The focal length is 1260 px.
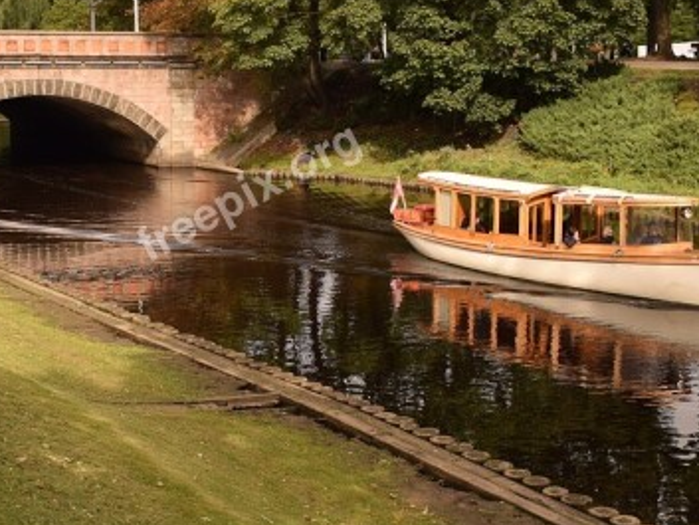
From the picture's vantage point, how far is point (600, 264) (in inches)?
1445

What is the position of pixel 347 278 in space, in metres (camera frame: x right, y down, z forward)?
(-0.07, 0.48, 38.54)

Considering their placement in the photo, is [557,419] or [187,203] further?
[187,203]

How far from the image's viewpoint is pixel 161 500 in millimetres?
15445

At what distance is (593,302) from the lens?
36.2 metres

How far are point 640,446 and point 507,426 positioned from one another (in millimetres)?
2429

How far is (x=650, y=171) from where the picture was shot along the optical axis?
5343 cm

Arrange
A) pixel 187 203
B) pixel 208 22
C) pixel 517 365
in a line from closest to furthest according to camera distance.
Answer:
1. pixel 517 365
2. pixel 187 203
3. pixel 208 22

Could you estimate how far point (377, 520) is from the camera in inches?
689

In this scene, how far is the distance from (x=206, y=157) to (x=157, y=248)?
3057 centimetres

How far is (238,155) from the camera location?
7160cm

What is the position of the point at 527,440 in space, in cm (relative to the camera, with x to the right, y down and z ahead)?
(319, 320, 2281)

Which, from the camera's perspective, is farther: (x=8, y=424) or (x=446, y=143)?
(x=446, y=143)

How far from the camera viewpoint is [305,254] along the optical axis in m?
42.3

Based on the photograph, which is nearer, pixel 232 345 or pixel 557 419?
pixel 557 419

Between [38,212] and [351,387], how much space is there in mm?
30178

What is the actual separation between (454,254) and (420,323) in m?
8.35

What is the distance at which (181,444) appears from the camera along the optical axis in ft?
63.4

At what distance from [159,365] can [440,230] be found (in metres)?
17.9

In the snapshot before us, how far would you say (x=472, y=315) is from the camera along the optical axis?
34.0m

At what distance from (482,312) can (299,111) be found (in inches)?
1562

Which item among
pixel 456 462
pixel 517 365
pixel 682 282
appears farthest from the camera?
pixel 682 282

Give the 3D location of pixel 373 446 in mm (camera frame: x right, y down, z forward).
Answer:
(393, 3111, 21338)
